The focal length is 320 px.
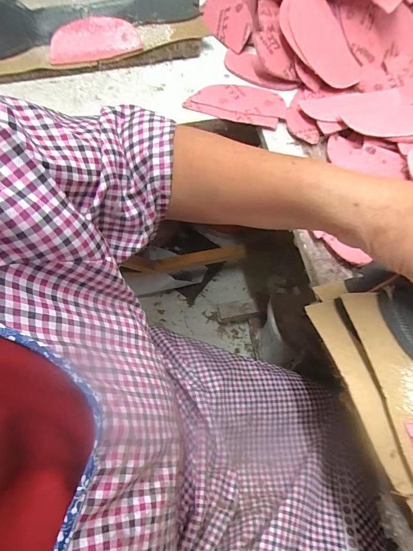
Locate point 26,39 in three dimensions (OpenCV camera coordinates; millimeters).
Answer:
(-276, -358, 532)

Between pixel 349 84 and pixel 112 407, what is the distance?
533 mm

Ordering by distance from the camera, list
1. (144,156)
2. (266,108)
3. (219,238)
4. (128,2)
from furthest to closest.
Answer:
1. (219,238)
2. (128,2)
3. (266,108)
4. (144,156)

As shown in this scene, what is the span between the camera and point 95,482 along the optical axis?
0.619ft

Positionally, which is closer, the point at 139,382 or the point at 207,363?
the point at 139,382

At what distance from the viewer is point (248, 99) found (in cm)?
48.8

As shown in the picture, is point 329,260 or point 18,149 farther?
point 329,260

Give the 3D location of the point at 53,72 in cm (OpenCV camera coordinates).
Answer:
(-23.4, -30.7, 52.6)

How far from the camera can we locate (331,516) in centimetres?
41.5

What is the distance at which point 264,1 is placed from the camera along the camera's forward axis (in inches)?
20.47

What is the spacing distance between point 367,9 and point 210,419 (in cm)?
62.7

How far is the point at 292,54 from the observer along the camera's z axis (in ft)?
1.587

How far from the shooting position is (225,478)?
40.0 centimetres

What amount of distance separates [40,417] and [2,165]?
5.96 inches

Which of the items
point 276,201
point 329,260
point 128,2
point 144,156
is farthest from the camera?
point 128,2

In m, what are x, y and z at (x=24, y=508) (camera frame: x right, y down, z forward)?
(-0.106, 0.136, 0.172)

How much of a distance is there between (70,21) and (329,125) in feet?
1.365

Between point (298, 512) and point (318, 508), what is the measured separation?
57 millimetres

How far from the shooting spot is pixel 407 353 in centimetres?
24.4

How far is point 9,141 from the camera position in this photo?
0.192 m

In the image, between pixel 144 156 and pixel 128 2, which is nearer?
pixel 144 156

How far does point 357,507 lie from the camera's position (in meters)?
0.424

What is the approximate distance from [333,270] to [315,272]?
0.066 ft
